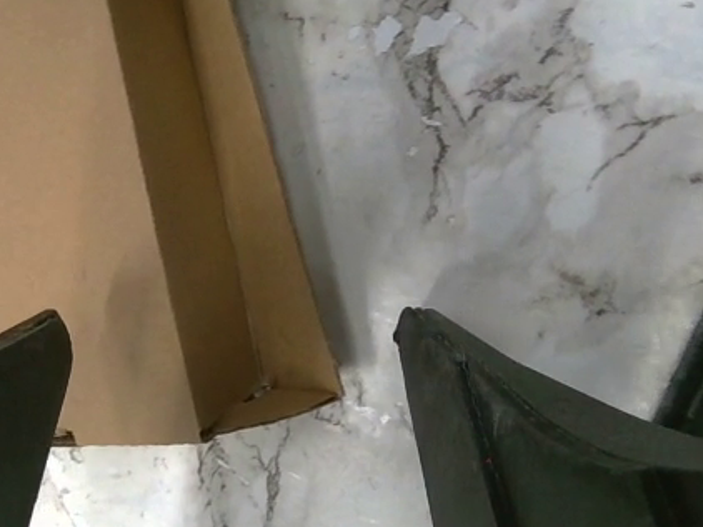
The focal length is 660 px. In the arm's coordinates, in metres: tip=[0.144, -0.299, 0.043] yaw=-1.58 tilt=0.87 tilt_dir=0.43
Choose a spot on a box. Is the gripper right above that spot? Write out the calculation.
Box: at (35, 134)
Where the gripper would land: (274, 305)
Gap right in the picture ~ -0.055 m
Gap up in the picture ~ 0.043 m
Picture right, in the arm's axes = (cos(yaw), sin(yaw)) = (cos(-1.58), sin(-1.58)) = (-0.009, -1.000)
Picture up, in the arm's axes = (-sin(yaw), cos(yaw)) = (1.000, -0.009)
Move = gap right * picture right + gap up * picture up = -0.055 * (-0.009, -1.000) + 0.043 * (1.000, -0.009) = (0.043, 0.055) m
Target = tip + move = (0.144, -0.299) + (0.043, 0.055) = (0.187, -0.244) m
Distance to move = sqrt(0.043**2 + 0.055**2) = 0.070 m
Lined up (within 0.02 m)? 0.070 >= 0.02, so no
